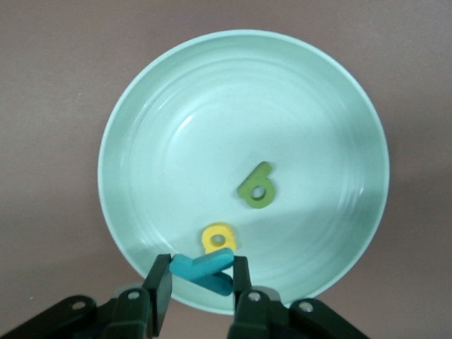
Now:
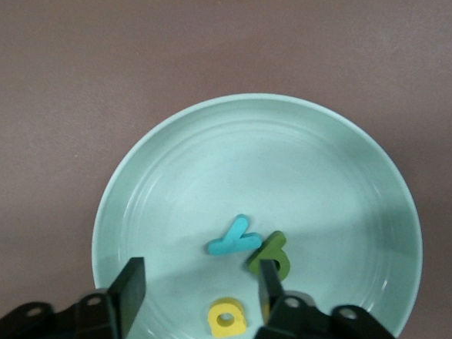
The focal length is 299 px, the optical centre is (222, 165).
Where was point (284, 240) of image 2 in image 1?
[270, 169]
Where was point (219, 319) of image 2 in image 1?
[212, 240]
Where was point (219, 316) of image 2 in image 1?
[212, 237]
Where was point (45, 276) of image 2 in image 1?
[54, 207]
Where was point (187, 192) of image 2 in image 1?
[183, 126]
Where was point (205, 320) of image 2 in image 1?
[200, 241]
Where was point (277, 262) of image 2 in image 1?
[264, 188]
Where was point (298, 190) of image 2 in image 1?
[283, 124]
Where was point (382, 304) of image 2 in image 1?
[354, 224]
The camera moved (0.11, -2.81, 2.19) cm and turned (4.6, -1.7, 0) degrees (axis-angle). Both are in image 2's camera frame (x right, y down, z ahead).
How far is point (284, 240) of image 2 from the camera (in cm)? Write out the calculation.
Same point in image 1: (270, 169)
Lens distortion: small
Corrected for the turn = (270, 169) rotated by (-4.6, 1.7, 0) degrees = (279, 193)
Disparity in y = 193 - 240 = -47 px
Pixels from centre = 193 - 165 = 28 px
Depth = (focal length * move down - pixels from centre * move ahead) / disparity = (299 * (-2.81) - 28 * 2.19) / (-47) = (-840.19 - 61.32) / (-47) = -901.51 / (-47) = 19.2 cm
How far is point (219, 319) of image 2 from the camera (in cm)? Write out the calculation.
Same point in image 1: (212, 240)
Lens distortion: small
Corrected for the turn = (212, 240) rotated by (-4.6, 1.7, 0) degrees = (221, 266)
Disparity in y = 266 - 319 = -53 px
Pixels from centre = 266 - 165 = 101 px
Depth = (focal length * move down - pixels from centre * move ahead) / disparity = (299 * (-2.81) - 101 * 2.19) / (-53) = (-840.19 - 221.19) / (-53) = -1061.38 / (-53) = 20.0 cm
